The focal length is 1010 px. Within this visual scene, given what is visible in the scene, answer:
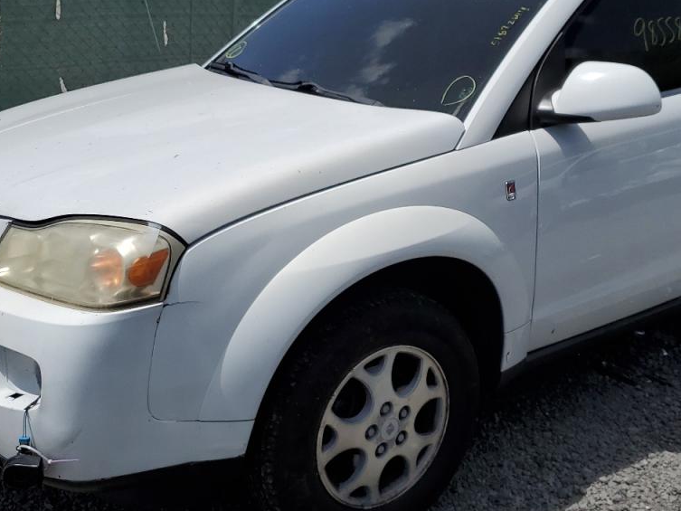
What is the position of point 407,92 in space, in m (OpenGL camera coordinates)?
(0.22, 0.54, -3.29)

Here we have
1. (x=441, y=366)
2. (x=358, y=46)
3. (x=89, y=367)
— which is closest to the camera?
(x=89, y=367)

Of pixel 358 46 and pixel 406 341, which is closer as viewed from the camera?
pixel 406 341

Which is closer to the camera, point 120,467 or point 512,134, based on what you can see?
point 120,467

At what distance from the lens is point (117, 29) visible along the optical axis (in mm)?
8247

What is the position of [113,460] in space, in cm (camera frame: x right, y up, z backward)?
(-56, -51, -257)

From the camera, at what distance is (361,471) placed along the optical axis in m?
2.95

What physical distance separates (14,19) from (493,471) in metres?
5.56

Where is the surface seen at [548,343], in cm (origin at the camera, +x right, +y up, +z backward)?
(72, -31, -347)

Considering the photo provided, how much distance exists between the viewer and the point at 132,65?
8.42 m

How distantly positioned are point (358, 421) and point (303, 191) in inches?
26.9

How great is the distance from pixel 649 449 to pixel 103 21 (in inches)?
234

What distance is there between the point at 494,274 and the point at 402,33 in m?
1.02

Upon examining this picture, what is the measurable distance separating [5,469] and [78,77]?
596 cm

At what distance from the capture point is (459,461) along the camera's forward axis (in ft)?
10.6

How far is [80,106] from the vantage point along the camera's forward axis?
3.65m

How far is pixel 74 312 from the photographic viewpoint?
2511mm

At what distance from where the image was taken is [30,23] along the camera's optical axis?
7688 mm

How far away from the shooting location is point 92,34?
8.11 meters

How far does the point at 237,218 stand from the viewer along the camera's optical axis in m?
2.61

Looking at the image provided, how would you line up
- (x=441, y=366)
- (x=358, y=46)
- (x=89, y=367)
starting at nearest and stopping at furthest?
(x=89, y=367) → (x=441, y=366) → (x=358, y=46)

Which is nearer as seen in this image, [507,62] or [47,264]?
[47,264]

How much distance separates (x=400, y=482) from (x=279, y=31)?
1945 millimetres
